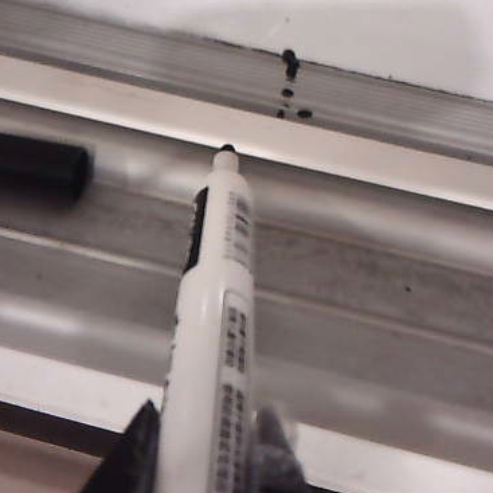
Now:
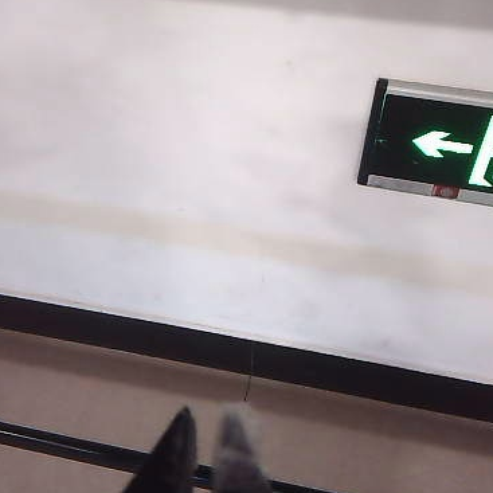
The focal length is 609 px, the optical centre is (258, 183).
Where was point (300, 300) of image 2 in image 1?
hidden
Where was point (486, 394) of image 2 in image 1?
out of view
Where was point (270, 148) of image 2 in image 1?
hidden
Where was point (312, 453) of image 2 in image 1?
out of view
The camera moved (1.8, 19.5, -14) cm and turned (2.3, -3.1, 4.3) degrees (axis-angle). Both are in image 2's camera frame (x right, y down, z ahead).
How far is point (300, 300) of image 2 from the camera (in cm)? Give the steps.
In image 1: hidden, so can't triangulate
Depth: about 100.0 cm
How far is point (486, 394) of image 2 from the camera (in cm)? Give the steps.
In image 1: out of view, so can't triangulate
Depth: about 103.3 cm
